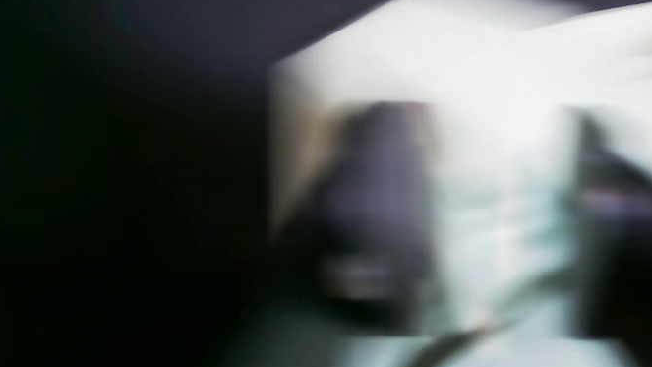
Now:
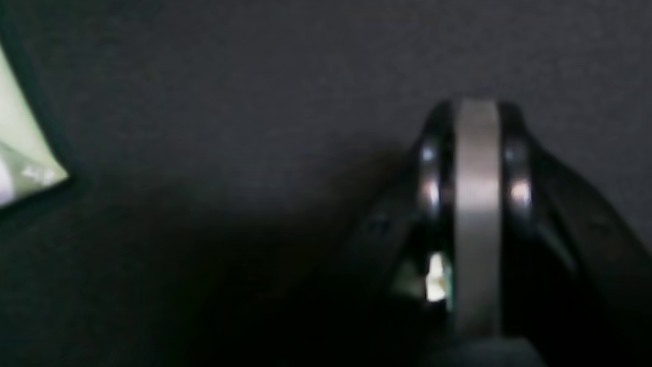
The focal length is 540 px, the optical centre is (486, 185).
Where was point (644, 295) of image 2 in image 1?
on the gripper
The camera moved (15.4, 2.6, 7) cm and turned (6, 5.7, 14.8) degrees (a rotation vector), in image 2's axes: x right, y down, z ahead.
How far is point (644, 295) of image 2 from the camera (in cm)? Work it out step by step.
Match in image 1: it moves with the camera, so can't triangulate
Estimated depth ≈ 6.9 cm
